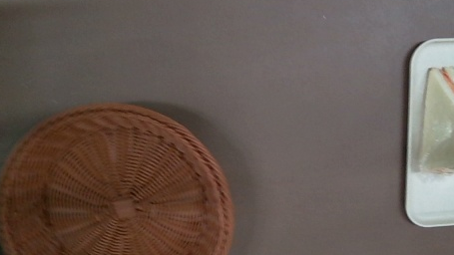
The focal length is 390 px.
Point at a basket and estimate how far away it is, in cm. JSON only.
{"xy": [114, 197], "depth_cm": 52.0}
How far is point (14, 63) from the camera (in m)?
0.50
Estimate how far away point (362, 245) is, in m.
0.57
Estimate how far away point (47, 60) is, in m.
0.50
